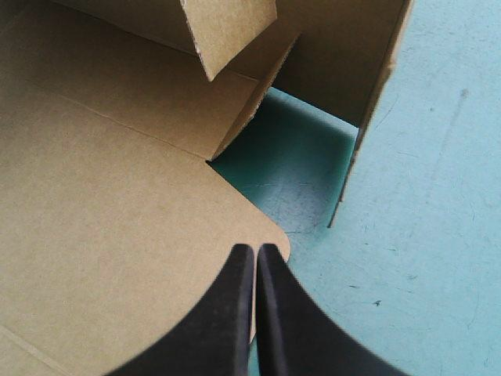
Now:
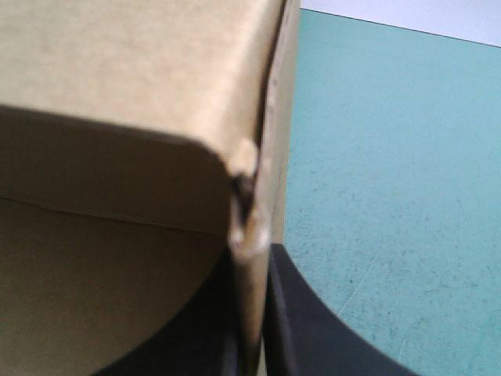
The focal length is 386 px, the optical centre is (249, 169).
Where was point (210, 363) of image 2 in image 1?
on the gripper
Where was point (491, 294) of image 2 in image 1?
[464, 37]
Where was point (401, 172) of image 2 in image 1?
out of view
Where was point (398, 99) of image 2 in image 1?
out of view
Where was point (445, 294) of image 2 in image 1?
[430, 35]
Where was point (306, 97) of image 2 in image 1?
out of view
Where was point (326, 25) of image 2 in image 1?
out of view
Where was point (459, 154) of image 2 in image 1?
out of view
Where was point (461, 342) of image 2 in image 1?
[434, 58]
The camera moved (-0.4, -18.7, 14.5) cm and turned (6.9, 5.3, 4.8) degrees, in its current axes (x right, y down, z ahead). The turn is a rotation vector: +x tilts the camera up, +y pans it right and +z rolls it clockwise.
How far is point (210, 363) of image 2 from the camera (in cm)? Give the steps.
Same point in image 1: it moves with the camera, so can't triangulate
Depth ~ 6.2 cm
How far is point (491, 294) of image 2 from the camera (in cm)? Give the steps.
Same point in image 1: (464, 37)
Lens distortion: small
Without the rotation = (464, 37) rotated by (-6.9, -5.3, -4.8) degrees = (404, 77)
Disparity in y = 77 - 294 = -217 px
Pixels from centre = 77 - 169 = -92 px
Depth = (focal length * move down - pixels from centre * move ahead) / disparity = (386 * (-18.7) - (-92) * 14.5) / (-217) = (-7218.2 - (-1334)) / (-217) = -5884.2 / (-217) = 27.1 cm
